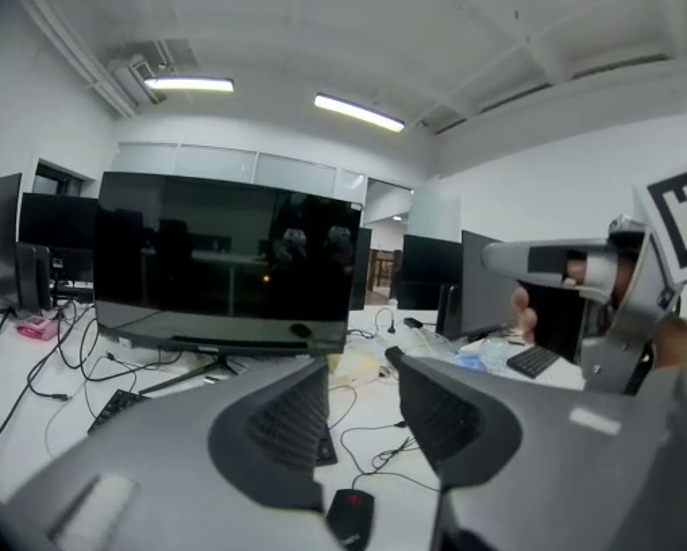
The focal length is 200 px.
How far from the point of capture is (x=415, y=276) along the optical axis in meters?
0.899

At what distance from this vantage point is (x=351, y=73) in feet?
6.592

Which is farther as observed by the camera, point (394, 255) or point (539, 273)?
point (394, 255)

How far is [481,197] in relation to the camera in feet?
7.132

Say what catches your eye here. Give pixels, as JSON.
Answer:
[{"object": "computer mouse", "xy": [348, 519]}]

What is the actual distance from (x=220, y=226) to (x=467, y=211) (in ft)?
9.561

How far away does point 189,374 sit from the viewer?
1.325ft

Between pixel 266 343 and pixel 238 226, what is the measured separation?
0.252 m

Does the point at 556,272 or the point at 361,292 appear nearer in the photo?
the point at 556,272

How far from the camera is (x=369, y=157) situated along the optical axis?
287.3cm

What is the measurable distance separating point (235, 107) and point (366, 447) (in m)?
3.664

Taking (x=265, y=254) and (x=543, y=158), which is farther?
(x=543, y=158)

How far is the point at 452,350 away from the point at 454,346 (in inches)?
1.77

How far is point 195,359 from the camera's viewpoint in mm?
473

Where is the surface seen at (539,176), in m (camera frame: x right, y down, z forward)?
(1.999, -1.007, 1.390)

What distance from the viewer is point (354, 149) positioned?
2791mm

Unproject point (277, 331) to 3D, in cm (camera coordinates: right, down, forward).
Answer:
(-14.3, 12.1, 43.0)

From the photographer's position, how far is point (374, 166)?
2926 mm
